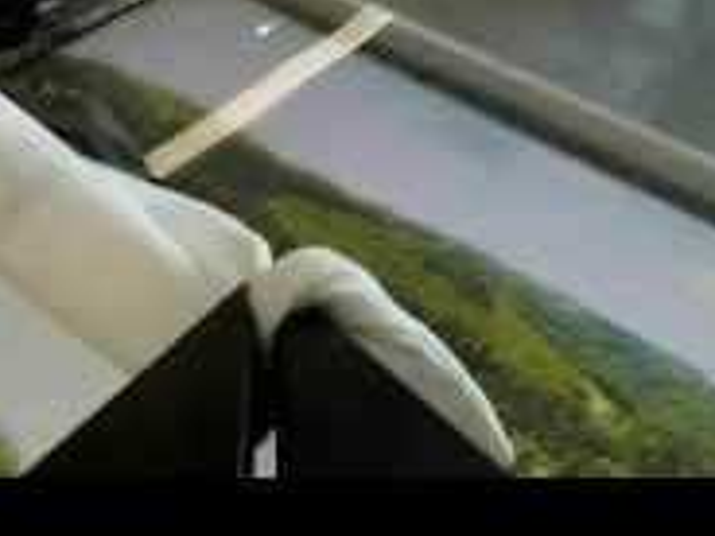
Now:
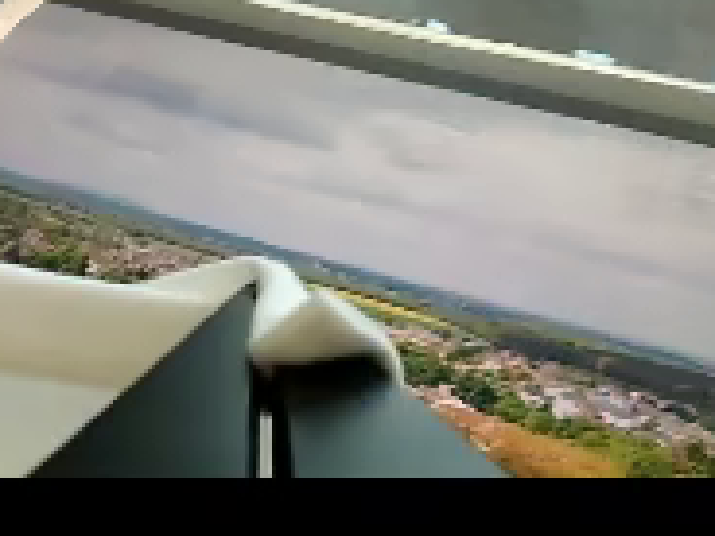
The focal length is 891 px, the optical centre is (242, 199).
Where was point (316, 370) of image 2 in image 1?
on the gripper
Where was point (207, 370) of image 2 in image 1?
on the gripper
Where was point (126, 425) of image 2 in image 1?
on the gripper
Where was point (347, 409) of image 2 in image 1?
on the gripper
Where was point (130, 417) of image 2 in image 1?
on the gripper
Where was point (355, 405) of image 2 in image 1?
on the gripper
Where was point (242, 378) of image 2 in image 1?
on the gripper
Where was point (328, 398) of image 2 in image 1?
on the gripper
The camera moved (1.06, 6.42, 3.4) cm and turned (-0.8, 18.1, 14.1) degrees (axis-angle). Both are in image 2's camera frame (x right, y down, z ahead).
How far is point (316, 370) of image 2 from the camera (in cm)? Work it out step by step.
Same point in image 1: it moves with the camera, so can't triangulate
Depth ≈ 12.7 cm
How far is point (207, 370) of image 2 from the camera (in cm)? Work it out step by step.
Same point in image 1: it moves with the camera, so can't triangulate
Depth ≈ 12.6 cm
